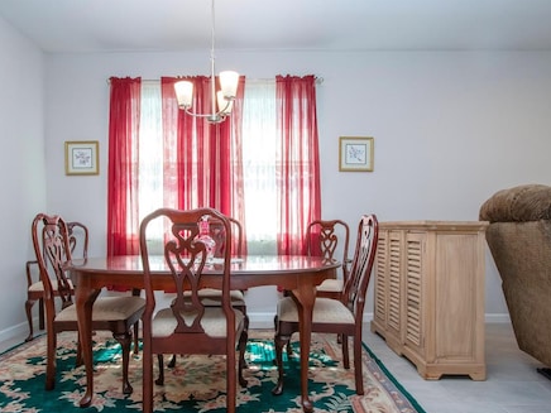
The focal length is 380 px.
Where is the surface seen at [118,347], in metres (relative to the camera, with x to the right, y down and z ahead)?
(-1.25, 1.12, 2.92)

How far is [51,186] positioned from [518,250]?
13.3 ft

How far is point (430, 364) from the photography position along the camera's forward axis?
235 centimetres

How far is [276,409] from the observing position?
1.90 metres

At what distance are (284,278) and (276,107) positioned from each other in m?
2.43

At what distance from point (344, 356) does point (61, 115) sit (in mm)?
3571

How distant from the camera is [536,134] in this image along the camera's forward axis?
4113 millimetres

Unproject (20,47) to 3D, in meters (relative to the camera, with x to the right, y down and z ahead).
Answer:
(-2.36, -1.47, 3.51)

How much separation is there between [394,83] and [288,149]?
1.30 m

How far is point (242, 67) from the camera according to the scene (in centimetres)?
396

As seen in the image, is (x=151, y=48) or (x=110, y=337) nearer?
(x=110, y=337)

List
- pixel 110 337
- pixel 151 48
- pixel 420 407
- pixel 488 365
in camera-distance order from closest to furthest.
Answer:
1. pixel 420 407
2. pixel 488 365
3. pixel 110 337
4. pixel 151 48

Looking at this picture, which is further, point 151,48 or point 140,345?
point 151,48

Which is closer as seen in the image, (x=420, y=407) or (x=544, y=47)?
(x=420, y=407)

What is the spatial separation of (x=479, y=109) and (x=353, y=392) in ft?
10.7

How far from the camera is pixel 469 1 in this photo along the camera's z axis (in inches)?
126

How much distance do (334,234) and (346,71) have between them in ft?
5.49

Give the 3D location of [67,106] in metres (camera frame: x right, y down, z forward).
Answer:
(-2.15, -1.02, 3.91)

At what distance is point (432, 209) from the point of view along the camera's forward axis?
402cm

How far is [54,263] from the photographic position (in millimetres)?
2275

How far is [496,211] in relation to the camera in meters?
2.47

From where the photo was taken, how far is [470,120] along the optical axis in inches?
161

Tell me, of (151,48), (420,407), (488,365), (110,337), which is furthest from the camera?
(151,48)
